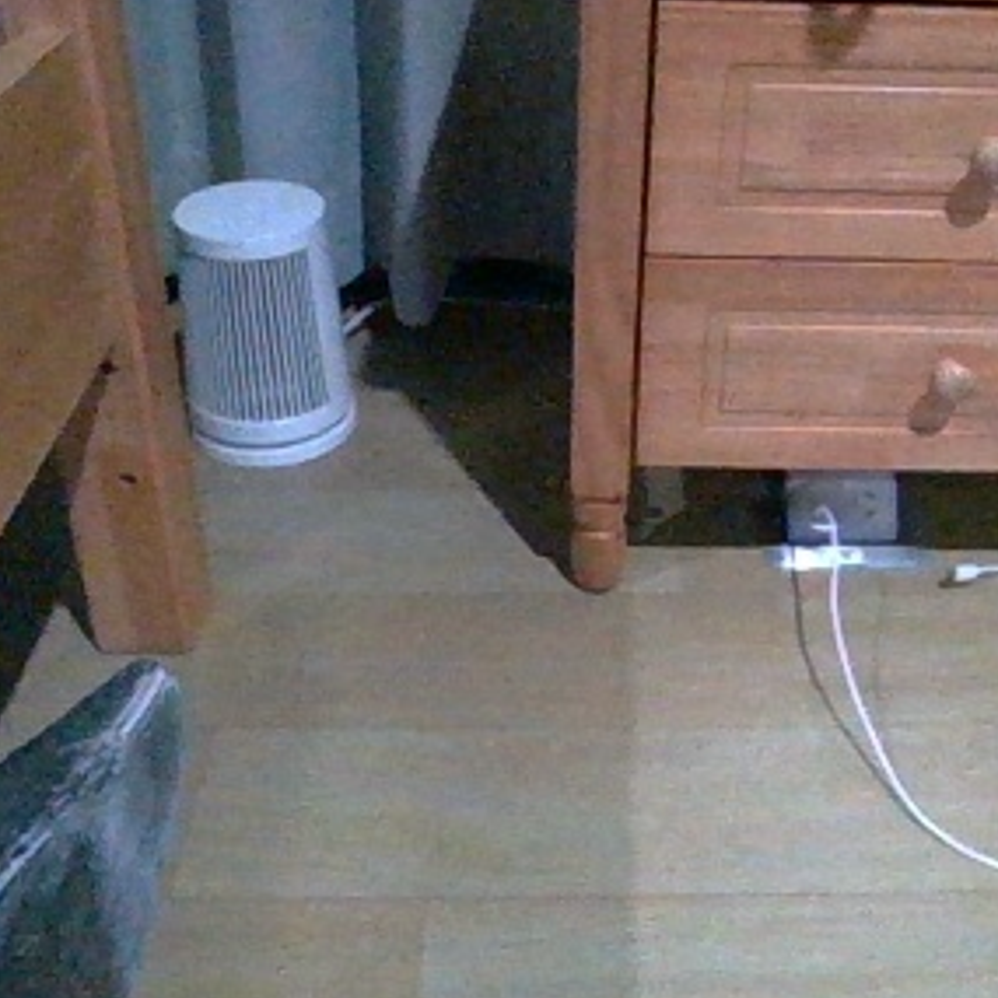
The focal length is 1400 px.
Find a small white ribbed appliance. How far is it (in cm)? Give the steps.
Location: (267, 358)
Edges: (244, 185), (279, 463)
Size in the image = √((279 - 244)² + (463 - 185)²) = 280 px
True size ≈ 20.6 cm
Distance from the camera = focal length × true size / size in the image = 1400 × 20.6 / 280 = 103.0 cm
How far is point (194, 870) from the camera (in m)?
0.758
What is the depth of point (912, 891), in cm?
75.4
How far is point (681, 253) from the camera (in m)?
0.809
